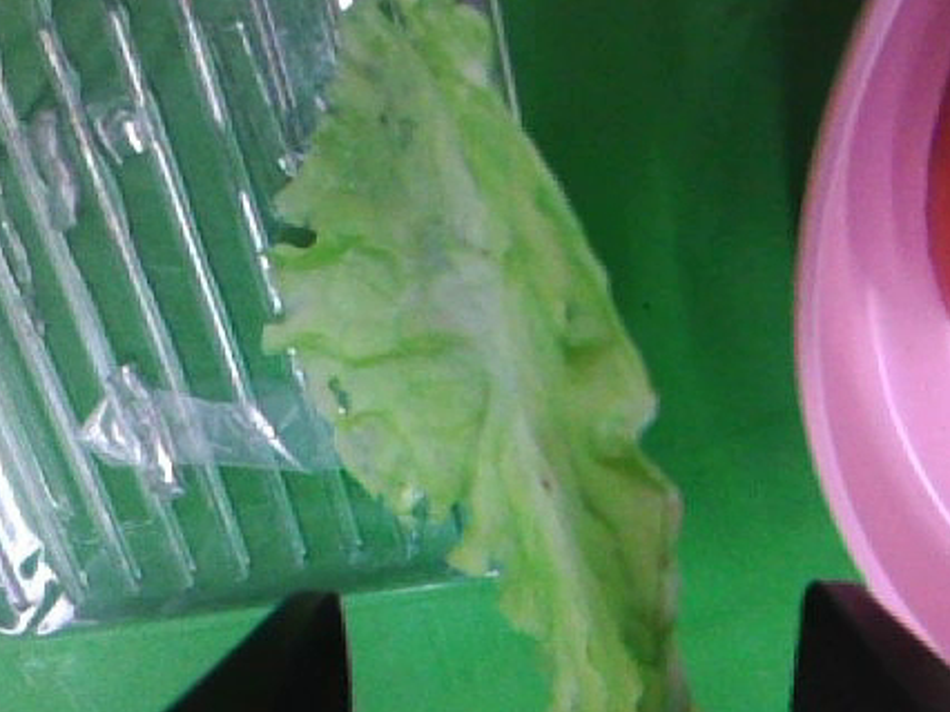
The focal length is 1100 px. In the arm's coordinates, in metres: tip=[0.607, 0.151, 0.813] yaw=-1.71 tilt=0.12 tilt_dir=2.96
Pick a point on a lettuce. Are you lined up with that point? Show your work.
Lettuce: at (471, 385)
Going straight down, the gripper lands at: (563, 348)
Error right in the picture ≈ -0.015 m
Error up in the picture ≈ -0.002 m
Picture right, in the arm's axes = (cos(yaw), sin(yaw)) = (cos(-1.71), sin(-1.71)) = (-0.139, -0.990)
Picture up, in the arm's axes = (-sin(yaw), cos(yaw)) = (0.990, -0.139)
Move = error right × picture right + error up × picture up = -0.015 × (-0.139, -0.990) + (-0.002) × (0.990, -0.139) = (0.000, 0.015) m
New position = tip + move = (0.607, 0.151) + (0.000, 0.015) = (0.607, 0.166) m
Distance to move = √(0.000² + 0.015²) = 0.015 m
Lined up (within 0.02 m)? 0.015 < 0.02, so yes
